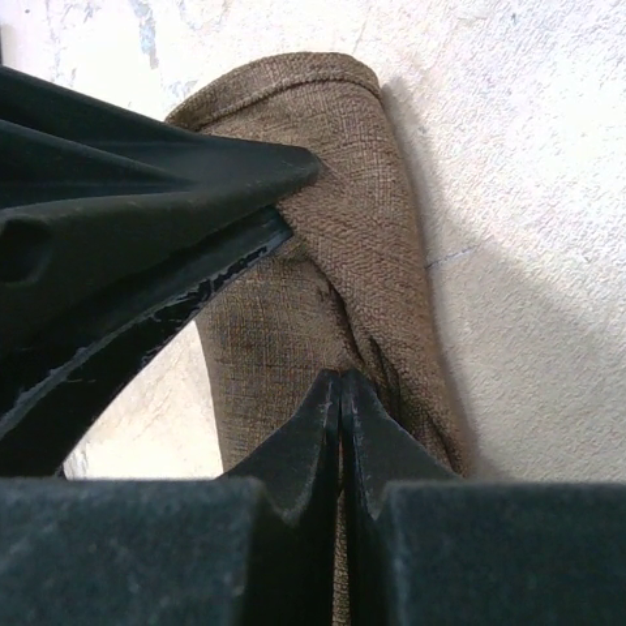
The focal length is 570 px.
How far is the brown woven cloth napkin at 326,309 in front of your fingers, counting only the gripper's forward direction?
Depth-wise, along the approach, the brown woven cloth napkin at 326,309 lies in front of the fingers by 0.011m.
